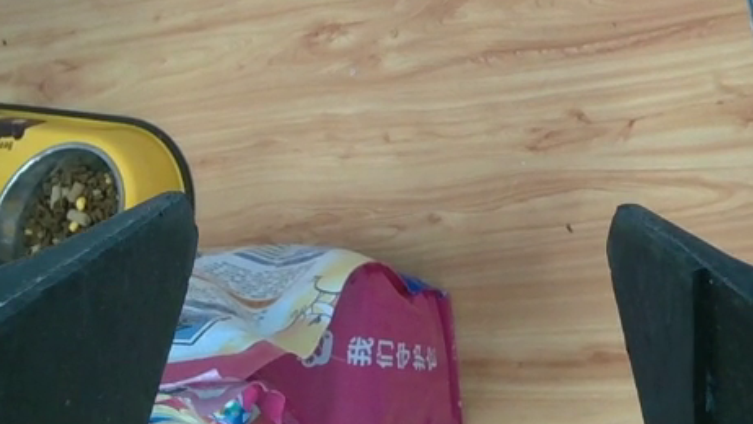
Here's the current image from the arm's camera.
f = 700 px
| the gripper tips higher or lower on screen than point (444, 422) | Higher |
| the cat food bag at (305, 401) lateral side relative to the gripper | Left |
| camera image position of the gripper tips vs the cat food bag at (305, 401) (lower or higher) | Higher |
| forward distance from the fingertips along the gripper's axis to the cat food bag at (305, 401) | 28 mm |
